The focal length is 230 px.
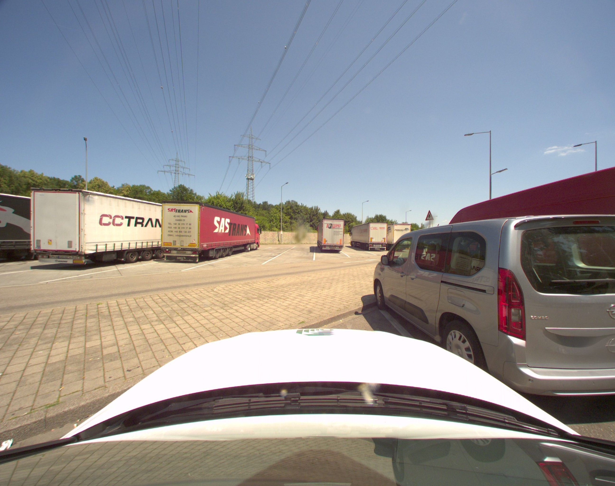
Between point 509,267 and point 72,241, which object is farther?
point 72,241

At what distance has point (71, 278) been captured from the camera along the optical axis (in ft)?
32.0

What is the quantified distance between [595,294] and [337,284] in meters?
5.76

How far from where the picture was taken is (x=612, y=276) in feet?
6.88

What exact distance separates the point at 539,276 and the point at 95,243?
1690cm

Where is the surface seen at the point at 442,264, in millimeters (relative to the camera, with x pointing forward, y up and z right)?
(2841, -273, 1617)

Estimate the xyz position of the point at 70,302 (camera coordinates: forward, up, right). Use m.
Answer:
(5.71, -1.50, -5.98)

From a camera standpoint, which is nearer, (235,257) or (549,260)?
(549,260)

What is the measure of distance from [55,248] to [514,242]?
17465mm

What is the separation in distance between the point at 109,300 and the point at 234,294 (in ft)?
9.03

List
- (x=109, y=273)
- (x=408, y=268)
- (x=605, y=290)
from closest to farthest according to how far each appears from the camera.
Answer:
(x=605, y=290) < (x=408, y=268) < (x=109, y=273)

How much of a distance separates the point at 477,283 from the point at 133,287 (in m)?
9.20

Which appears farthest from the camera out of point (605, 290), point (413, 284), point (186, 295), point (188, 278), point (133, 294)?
point (188, 278)

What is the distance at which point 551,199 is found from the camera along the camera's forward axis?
3907 mm

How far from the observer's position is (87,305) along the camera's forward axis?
494 centimetres

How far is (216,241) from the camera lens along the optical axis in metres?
17.6

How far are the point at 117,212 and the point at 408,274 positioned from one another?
16.3 meters

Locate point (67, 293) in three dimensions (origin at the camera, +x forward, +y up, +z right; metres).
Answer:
(6.89, -1.53, -7.33)

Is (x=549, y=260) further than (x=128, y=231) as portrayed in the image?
No

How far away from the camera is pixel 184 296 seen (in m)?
5.90

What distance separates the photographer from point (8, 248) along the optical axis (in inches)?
529

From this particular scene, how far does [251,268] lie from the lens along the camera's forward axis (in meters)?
13.5

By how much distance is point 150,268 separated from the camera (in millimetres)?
12734
